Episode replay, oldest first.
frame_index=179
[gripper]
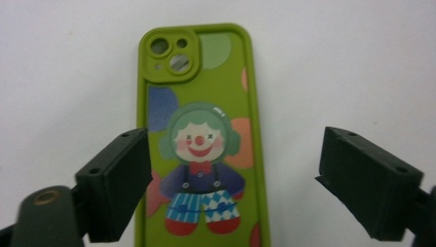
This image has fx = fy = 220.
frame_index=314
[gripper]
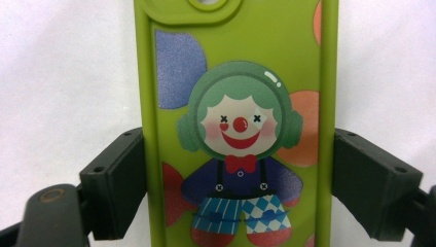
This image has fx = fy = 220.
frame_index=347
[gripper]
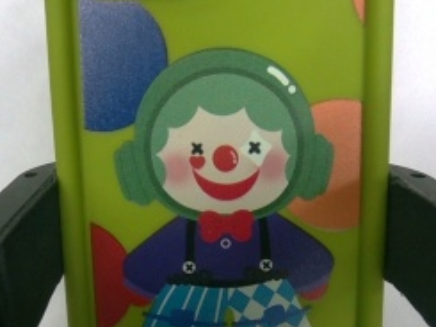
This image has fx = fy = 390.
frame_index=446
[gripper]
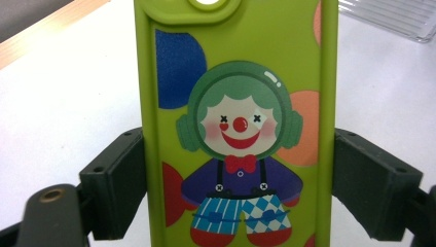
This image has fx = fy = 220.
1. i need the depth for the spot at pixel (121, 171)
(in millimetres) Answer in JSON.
{"value_mm": 67}
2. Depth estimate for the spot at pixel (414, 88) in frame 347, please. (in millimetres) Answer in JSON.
{"value_mm": 147}
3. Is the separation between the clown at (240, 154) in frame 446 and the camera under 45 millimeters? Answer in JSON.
{"value": false}
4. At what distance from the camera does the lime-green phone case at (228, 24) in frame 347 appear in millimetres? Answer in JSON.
{"value_mm": 76}
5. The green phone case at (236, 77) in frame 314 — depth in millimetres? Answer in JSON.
{"value_mm": 77}
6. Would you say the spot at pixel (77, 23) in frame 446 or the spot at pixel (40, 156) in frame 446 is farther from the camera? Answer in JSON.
{"value": "spot at pixel (77, 23) in frame 446"}
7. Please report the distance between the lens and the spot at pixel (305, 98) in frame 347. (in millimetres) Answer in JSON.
{"value_mm": 80}
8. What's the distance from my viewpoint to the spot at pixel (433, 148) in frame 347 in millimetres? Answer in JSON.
{"value_mm": 145}
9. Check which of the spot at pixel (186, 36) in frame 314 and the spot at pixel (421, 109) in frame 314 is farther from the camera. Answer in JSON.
{"value": "spot at pixel (421, 109) in frame 314"}
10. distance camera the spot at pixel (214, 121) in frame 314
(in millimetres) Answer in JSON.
{"value_mm": 79}
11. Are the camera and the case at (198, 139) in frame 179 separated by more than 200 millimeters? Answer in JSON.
{"value": false}
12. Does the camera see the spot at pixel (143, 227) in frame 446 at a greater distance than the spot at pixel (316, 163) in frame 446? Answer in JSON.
{"value": true}
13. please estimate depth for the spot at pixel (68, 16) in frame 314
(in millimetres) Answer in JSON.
{"value_mm": 95}
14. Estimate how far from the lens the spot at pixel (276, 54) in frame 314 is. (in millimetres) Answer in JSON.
{"value_mm": 77}
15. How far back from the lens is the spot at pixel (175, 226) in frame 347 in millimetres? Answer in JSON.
{"value_mm": 82}
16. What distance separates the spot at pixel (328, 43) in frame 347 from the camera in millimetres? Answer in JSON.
{"value_mm": 79}
